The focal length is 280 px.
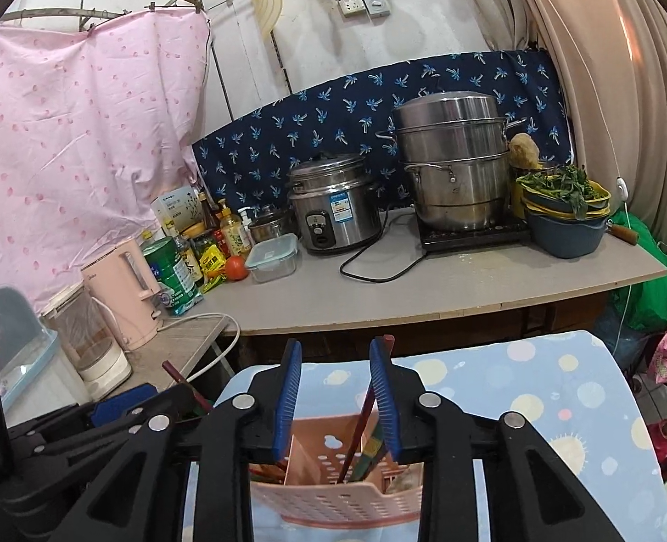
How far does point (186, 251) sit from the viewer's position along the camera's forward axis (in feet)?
2.80

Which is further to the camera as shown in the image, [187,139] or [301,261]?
[187,139]

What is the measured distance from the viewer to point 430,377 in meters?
0.39

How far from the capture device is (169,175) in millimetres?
946

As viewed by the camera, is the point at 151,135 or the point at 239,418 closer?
the point at 239,418

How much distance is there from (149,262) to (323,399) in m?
0.59

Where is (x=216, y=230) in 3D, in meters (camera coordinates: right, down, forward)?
(-0.430, -0.150, 0.983)

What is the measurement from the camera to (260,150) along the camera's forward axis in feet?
3.28

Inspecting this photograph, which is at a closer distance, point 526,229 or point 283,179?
point 526,229

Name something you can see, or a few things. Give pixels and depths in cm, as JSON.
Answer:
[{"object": "dark chopstick", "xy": [363, 421], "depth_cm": 20.2}]

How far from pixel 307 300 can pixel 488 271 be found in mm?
396

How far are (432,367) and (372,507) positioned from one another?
256 millimetres

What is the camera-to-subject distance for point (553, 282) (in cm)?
43.2

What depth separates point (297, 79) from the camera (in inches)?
36.56

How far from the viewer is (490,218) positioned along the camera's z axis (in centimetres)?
59.8

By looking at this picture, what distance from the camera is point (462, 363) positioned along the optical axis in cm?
38.6

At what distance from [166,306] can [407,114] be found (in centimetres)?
80.8

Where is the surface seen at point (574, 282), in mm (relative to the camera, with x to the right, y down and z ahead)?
(469, 19, 407)
